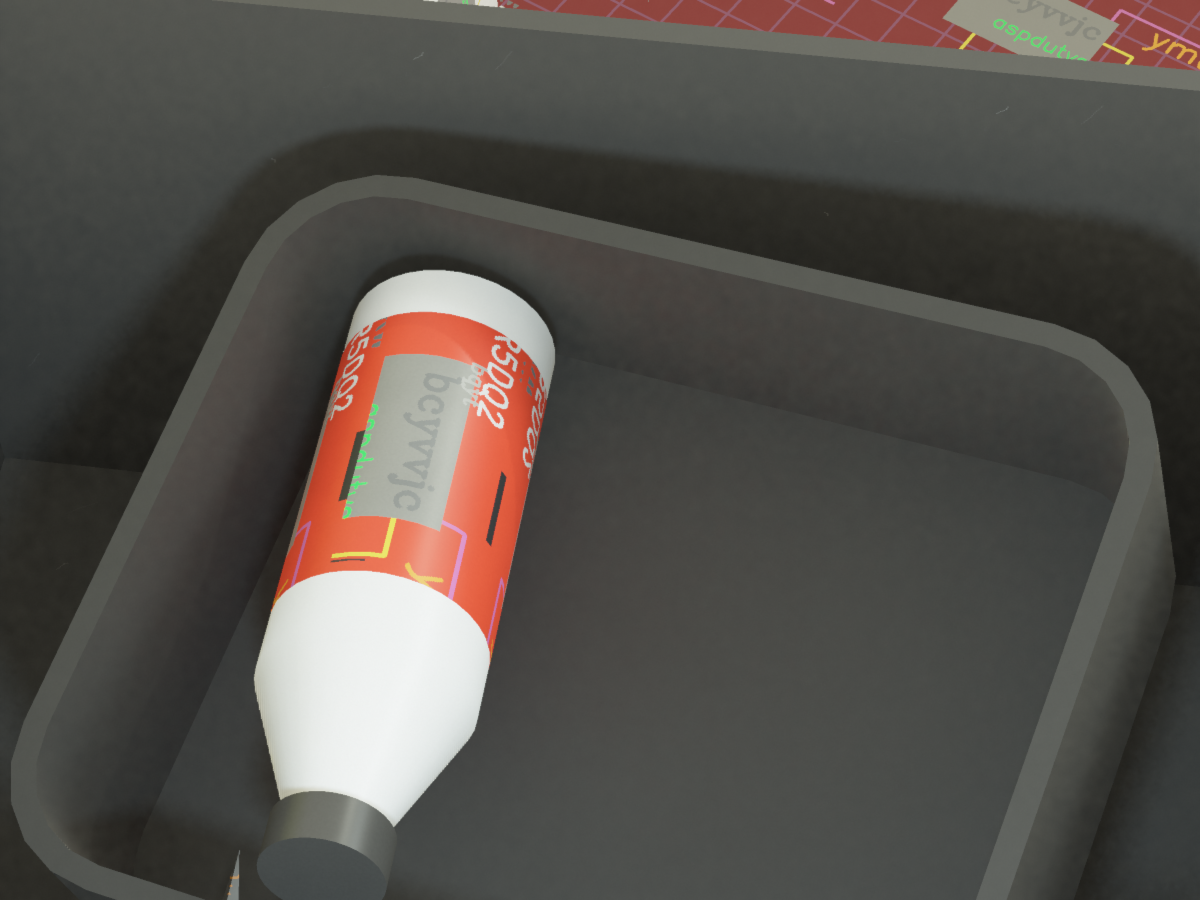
What distance is there between the bottle @ 396,572 and pixel 1113,387?
=> Roughly 6.8 inches.
Find the depth of the bottle @ 396,572.
=> Roughly 30.3 inches.
In the actual world, pixel 838,479 is how far from pixel 475,810?
=> Roughly 5.0 inches.
How distant is pixel 9,438 from pixel 1117,85?
=> Roughly 15.1 inches.
is pixel 9,438 more distant from the lens than pixel 1117,85
True or false?
=> True.
